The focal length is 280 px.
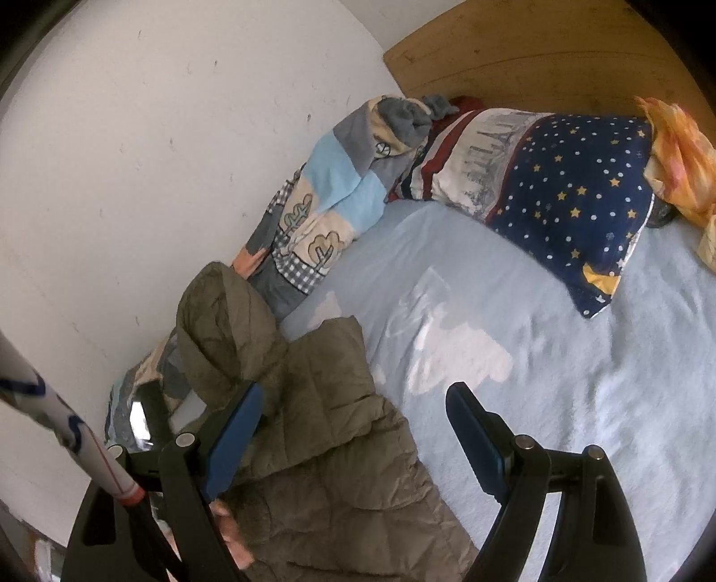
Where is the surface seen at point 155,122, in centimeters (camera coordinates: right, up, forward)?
(-76.0, 71.2, 66.0)

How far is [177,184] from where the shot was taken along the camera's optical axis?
831 millimetres

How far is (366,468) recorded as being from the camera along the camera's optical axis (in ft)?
0.790

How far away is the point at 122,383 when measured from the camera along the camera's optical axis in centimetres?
89.3

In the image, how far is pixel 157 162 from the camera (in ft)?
2.467

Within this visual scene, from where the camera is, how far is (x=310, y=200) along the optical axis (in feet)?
2.112

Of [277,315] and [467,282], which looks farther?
[277,315]

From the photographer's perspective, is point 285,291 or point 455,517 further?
point 285,291

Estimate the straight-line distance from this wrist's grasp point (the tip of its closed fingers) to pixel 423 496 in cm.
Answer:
15.2

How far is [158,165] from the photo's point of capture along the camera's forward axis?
75.8 centimetres

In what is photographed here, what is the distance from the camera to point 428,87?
0.697 m

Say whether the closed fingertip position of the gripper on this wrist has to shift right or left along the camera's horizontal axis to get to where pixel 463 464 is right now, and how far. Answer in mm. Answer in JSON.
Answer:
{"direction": "right", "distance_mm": 105}

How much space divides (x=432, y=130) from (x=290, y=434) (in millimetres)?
754

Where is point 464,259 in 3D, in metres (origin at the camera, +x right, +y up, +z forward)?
(0.177, 0.078, 0.410)

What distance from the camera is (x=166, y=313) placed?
3.491ft

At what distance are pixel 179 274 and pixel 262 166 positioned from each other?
1.880 ft

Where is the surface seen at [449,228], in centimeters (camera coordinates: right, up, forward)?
(18.4, 15.2, 48.7)

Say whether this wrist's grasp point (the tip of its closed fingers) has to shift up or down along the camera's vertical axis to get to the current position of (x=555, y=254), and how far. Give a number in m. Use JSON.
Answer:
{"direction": "up", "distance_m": 0.108}

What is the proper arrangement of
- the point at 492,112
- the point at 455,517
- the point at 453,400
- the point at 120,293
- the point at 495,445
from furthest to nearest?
the point at 120,293 → the point at 492,112 → the point at 455,517 → the point at 453,400 → the point at 495,445

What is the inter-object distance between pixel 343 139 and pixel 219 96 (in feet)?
2.113

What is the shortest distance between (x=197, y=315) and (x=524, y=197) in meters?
0.686

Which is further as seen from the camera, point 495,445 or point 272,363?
point 272,363

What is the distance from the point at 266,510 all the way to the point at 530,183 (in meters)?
0.592

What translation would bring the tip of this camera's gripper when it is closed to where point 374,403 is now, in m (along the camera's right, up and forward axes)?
(0.022, -0.068, 0.162)

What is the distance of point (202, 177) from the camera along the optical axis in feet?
2.808

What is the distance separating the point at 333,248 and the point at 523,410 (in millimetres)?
508

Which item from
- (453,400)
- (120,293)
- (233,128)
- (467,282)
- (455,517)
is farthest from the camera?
(120,293)
